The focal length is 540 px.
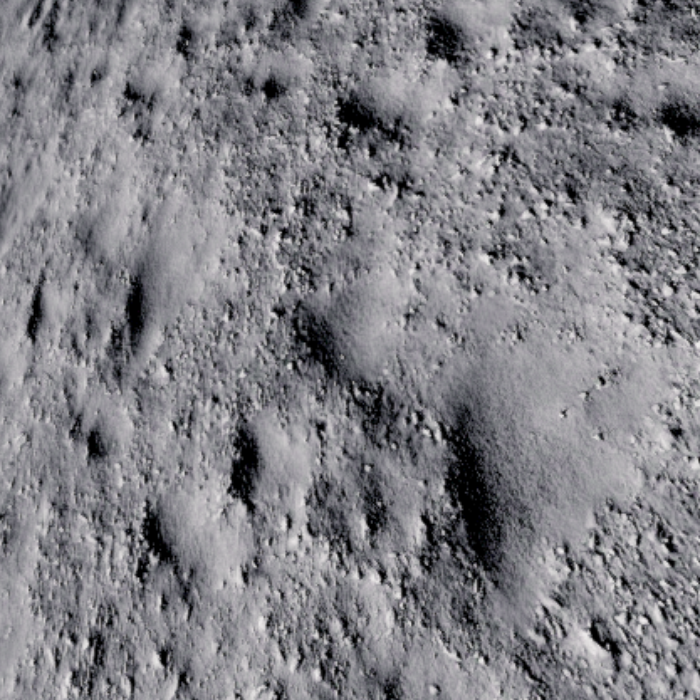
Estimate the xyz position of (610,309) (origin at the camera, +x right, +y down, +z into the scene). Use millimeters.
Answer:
(1644, -265, 3286)

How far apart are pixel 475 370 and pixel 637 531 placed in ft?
4.26

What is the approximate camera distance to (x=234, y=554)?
14.5ft

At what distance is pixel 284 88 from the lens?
554 centimetres

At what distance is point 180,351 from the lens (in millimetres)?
5337

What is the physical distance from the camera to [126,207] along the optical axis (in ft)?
21.5

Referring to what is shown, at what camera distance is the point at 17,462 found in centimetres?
630

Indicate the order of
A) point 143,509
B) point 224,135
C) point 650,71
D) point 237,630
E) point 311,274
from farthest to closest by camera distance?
1. point 224,135
2. point 143,509
3. point 311,274
4. point 237,630
5. point 650,71

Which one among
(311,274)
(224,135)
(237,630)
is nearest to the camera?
(237,630)

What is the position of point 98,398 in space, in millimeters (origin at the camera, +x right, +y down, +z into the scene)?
(-2585, 456, 5834)

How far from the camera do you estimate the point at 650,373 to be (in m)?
3.10

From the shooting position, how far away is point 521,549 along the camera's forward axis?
3291 mm

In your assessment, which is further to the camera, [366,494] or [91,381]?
[91,381]

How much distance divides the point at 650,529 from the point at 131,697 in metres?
4.03

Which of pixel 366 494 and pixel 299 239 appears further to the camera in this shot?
pixel 299 239

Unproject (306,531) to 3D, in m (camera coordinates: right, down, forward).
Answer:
(-0.30, 1.28, 4.11)

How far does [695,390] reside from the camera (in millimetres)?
2956

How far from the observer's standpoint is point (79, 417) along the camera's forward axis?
5916mm

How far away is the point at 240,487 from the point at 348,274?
1.92 meters

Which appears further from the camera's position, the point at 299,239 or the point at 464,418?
the point at 299,239

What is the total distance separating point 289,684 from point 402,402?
6.48ft

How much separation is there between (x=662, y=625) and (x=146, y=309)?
5.09 meters

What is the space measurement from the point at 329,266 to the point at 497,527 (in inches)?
95.4
